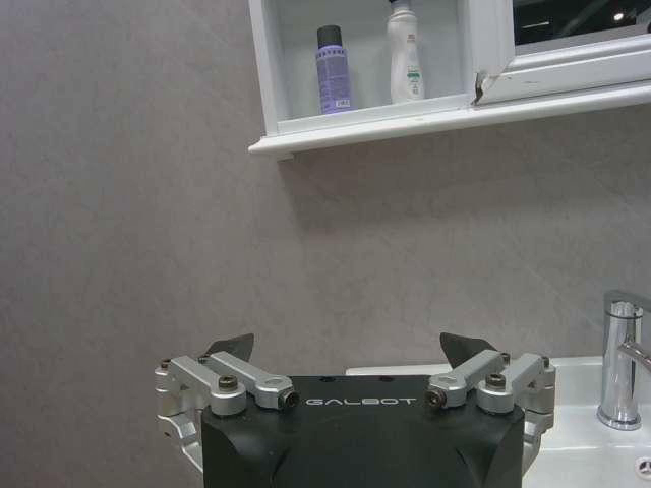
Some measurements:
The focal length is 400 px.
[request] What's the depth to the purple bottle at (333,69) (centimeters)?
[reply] around 56.1 cm
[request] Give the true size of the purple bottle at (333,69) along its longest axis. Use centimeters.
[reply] around 12.2 cm
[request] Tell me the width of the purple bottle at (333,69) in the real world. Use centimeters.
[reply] around 4.3 cm
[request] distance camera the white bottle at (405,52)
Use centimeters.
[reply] around 56.6 cm
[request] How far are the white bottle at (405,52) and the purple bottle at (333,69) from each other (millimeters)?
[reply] around 107 mm
